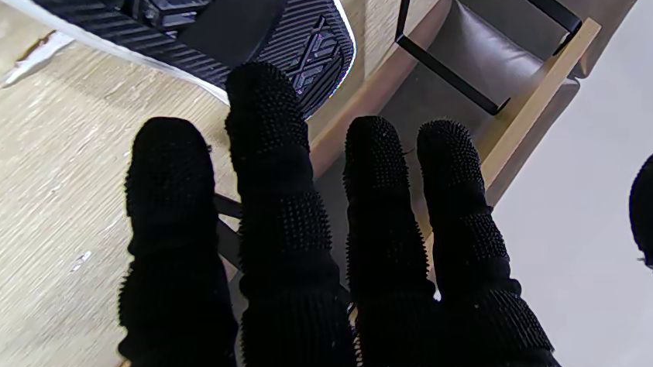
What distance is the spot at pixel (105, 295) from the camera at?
Roughly 343 mm
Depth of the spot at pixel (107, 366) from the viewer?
Roughly 472 mm
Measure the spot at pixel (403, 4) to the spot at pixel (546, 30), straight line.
Roughly 229 mm
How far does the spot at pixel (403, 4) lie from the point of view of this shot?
Roughly 424 mm
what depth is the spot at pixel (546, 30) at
Roughly 514 mm
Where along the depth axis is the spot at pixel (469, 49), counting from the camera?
Roughly 519 mm
